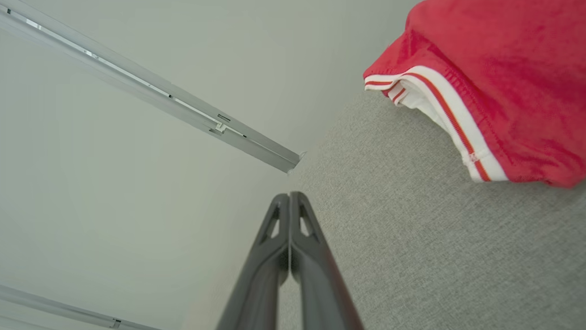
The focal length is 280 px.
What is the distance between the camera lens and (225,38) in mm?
676

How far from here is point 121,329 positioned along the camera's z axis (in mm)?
1167

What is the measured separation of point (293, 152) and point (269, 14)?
367mm

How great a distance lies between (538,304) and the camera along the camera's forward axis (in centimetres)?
13.3

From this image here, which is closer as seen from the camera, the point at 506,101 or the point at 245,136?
the point at 506,101

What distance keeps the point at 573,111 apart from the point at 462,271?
0.101 metres

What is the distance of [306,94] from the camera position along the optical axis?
760 mm

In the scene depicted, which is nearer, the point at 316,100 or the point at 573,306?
the point at 573,306

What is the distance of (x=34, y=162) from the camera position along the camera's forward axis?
787 millimetres

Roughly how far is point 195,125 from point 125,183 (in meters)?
0.314

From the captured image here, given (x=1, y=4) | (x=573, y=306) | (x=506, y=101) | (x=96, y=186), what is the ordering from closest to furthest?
(x=573, y=306)
(x=506, y=101)
(x=1, y=4)
(x=96, y=186)

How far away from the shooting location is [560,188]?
14.7cm

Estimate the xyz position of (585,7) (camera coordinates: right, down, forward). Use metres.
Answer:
(0.133, -0.072, 0.127)

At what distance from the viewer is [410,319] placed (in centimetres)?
18.1

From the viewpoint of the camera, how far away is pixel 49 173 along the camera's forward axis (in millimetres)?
808

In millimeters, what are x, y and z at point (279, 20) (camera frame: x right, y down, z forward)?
(-31, -339, 668)

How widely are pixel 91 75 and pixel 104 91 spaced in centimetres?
4.6

